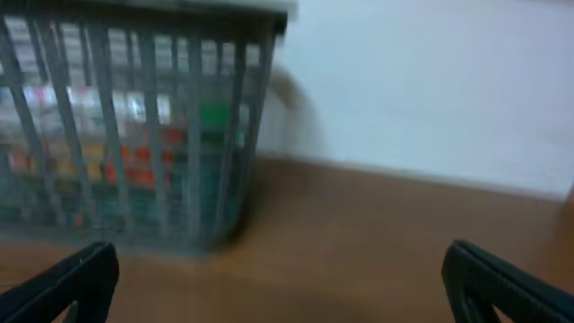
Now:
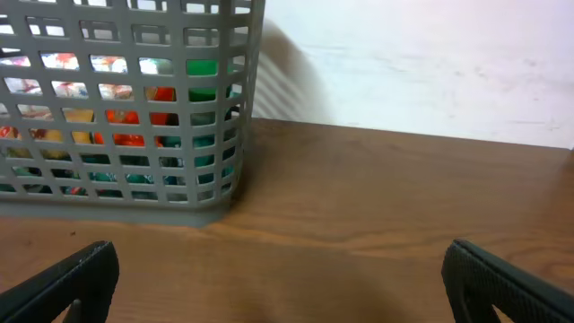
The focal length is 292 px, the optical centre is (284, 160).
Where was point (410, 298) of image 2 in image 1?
out of view
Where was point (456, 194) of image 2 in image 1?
[453, 237]
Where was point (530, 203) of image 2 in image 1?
[526, 250]
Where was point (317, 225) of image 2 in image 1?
[314, 263]
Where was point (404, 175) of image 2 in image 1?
[401, 216]
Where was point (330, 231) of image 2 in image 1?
[326, 271]
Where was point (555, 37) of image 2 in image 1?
[544, 90]
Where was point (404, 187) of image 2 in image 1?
[400, 229]
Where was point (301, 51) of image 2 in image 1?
[305, 92]
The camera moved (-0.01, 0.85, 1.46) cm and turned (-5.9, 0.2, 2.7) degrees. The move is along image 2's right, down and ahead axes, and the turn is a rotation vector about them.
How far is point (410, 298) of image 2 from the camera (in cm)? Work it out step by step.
In image 1: out of view, so can't triangulate
Depth: about 27.7 cm
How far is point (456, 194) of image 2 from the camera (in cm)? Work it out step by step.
In image 1: (453, 237)
Lens distortion: small
With the camera's turn undone = (453, 237) rotated by (5.9, -0.2, -2.7) degrees = (451, 198)
Shift in x = 451 - 456 = -5 px, too small to triangulate
Depth: about 43.2 cm
